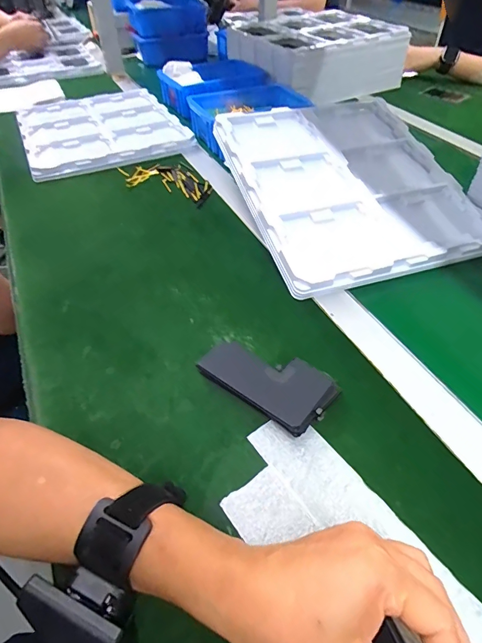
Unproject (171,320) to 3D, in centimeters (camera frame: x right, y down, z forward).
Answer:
(-7.4, -0.1, 42.5)

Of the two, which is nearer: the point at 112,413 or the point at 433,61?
the point at 112,413

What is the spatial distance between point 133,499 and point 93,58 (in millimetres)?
1259

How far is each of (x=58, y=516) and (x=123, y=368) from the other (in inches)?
6.40

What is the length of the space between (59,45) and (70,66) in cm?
21.3

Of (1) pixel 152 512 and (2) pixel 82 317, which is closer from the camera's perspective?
(1) pixel 152 512

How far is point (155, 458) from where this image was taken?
1.050ft

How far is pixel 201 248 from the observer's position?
1.692 feet

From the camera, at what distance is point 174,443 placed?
0.330 m

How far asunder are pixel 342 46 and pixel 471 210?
534 millimetres

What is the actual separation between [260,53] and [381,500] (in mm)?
937

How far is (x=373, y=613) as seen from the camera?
0.190 meters

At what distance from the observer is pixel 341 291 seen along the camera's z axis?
1.491ft

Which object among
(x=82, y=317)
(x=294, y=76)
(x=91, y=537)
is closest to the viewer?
(x=91, y=537)

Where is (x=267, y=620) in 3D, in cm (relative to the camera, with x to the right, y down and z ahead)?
(1.2, 14.1, 19.0)

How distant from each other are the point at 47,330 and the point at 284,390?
9.99 inches

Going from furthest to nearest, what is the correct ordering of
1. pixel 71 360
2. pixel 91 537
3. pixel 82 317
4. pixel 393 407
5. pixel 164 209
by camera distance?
1. pixel 164 209
2. pixel 82 317
3. pixel 71 360
4. pixel 393 407
5. pixel 91 537

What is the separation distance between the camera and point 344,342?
0.409 meters

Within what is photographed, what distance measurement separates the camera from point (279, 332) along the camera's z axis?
16.39 inches

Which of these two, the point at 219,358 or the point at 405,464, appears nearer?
the point at 405,464

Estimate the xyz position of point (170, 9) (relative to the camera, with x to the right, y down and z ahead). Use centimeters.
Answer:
(-18.7, -83.2, 107.2)

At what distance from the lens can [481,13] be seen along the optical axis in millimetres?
1050

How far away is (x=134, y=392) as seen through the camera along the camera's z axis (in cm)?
36.1
